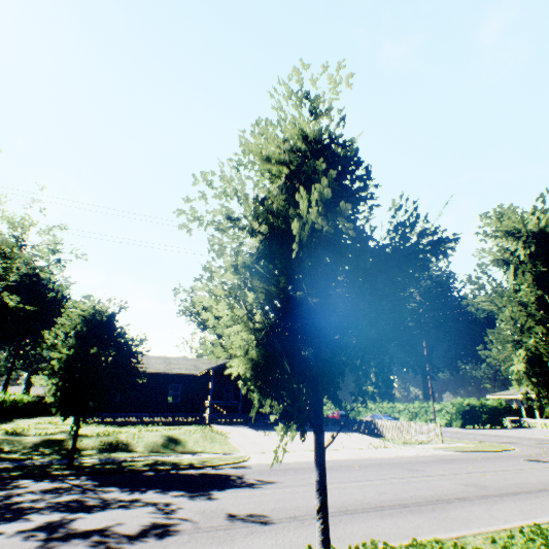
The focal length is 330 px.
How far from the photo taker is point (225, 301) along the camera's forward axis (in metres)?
4.73

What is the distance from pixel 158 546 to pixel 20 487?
6841 millimetres

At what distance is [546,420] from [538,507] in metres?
40.6

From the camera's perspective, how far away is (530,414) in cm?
4058

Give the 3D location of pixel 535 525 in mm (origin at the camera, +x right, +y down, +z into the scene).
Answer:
(4902, 4719, 5790)

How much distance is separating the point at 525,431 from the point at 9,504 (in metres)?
43.3

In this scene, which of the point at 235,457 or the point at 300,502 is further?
the point at 235,457

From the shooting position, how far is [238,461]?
43.6 ft

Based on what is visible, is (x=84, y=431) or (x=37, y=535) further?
(x=84, y=431)

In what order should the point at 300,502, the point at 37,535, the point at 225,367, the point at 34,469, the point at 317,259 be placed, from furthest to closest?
1. the point at 225,367
2. the point at 34,469
3. the point at 300,502
4. the point at 37,535
5. the point at 317,259

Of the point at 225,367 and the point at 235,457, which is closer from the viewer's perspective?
the point at 235,457

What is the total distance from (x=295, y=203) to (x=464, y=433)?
3460cm

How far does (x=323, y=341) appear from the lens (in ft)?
12.8

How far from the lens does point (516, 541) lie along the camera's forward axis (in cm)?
508

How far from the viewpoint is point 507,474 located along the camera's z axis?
36.7 ft

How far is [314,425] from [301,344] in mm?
1170

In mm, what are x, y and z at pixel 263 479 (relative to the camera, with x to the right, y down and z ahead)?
(-352, 6595, 10288)

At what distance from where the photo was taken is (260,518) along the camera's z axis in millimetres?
6725

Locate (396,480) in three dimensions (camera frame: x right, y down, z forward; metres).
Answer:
(3.95, 6.67, 10.21)

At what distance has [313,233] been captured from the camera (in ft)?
15.3

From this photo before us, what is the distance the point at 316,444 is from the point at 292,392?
0.85 m

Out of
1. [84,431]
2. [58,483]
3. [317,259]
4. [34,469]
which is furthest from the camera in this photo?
[84,431]

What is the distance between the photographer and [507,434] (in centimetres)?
2864
